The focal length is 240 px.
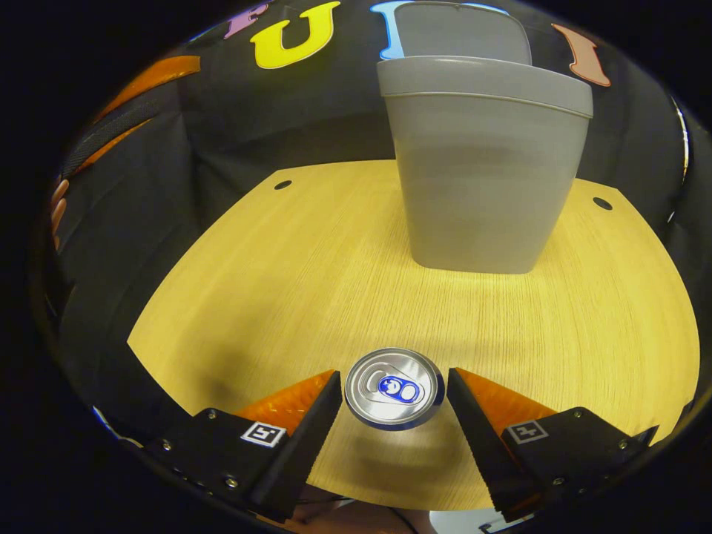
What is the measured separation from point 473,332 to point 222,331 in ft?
1.132

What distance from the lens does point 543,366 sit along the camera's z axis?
17.3 cm

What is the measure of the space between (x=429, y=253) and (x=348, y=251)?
128mm

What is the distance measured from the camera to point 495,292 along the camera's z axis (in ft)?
0.836

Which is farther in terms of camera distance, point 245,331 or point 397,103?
point 245,331

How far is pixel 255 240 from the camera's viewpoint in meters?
0.443

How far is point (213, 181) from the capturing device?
75.1 cm

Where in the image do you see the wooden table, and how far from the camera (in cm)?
[272,274], 36.3 cm

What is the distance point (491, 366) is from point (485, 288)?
0.112 metres

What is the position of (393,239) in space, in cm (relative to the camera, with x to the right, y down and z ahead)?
(5.7, -4.7, 35.8)

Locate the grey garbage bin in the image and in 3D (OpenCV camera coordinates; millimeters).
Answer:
(483, 164), at (106, -104, 166)

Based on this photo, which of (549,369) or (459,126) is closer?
(459,126)

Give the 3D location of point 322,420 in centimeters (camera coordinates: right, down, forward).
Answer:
(-2.2, 9.2, 10.1)

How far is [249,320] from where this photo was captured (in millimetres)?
310

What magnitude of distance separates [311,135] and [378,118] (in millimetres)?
205

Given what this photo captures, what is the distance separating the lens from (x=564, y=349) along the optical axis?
0.174 meters

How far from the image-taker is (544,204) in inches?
6.89

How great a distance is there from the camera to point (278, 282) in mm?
347

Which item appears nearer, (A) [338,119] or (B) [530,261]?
(B) [530,261]

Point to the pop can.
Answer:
[395, 391]
